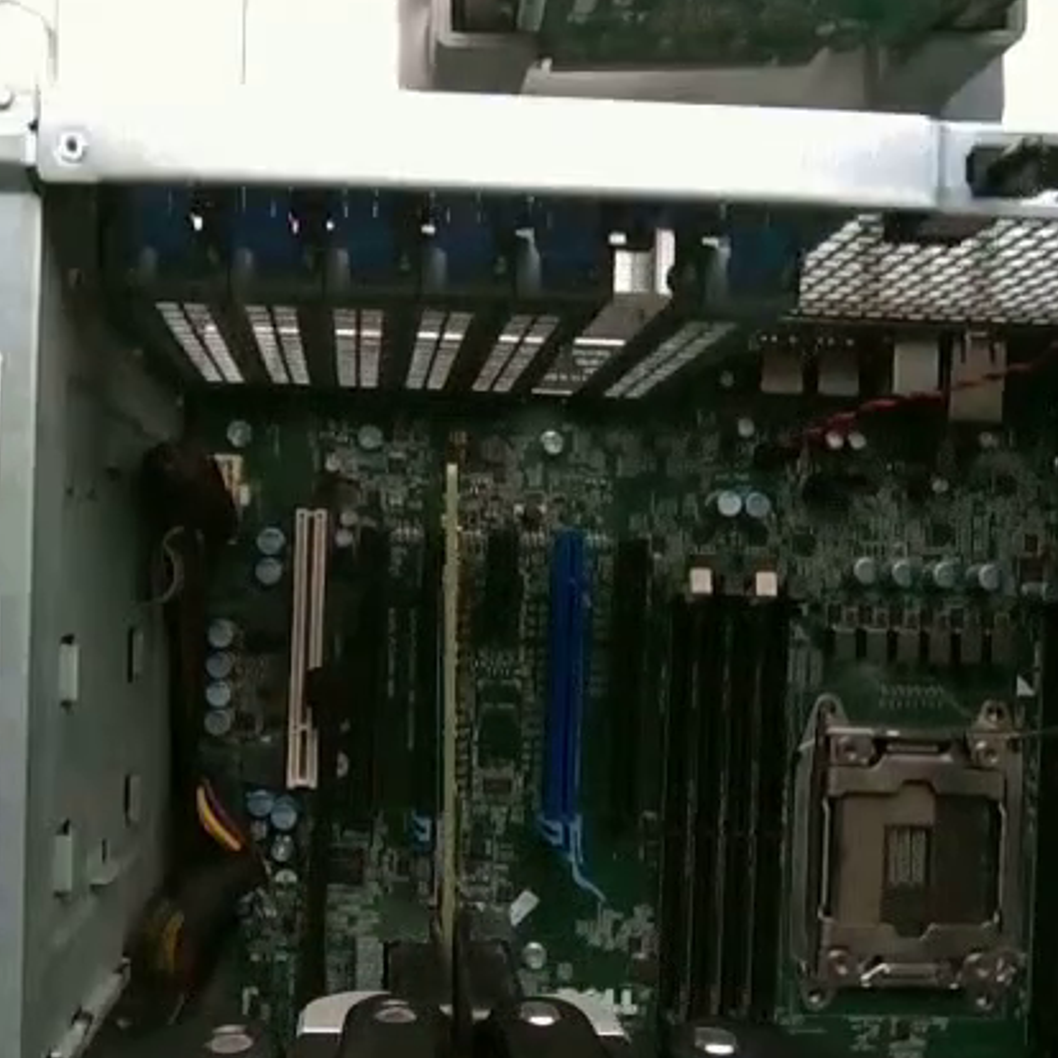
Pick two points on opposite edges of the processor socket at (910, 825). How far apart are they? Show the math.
Actual span ≈ 8.4 cm
Edge pixels: (905, 987), (913, 729)
Span in pixels = √((913 − 905)² + (987 − 729)²) = 258 px
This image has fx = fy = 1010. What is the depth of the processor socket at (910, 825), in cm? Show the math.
Depth = focal length × actual span / span in pixels = 1010 × 8.4 / 258 = 32.9 cm
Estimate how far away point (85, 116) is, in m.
0.170
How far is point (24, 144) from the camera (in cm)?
17.2
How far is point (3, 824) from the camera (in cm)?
17.9
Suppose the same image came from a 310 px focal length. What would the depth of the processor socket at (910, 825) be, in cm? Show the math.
Depth = focal length × actual span / span in pixels = 310 × 8.4 / 258 = 10.1 cm
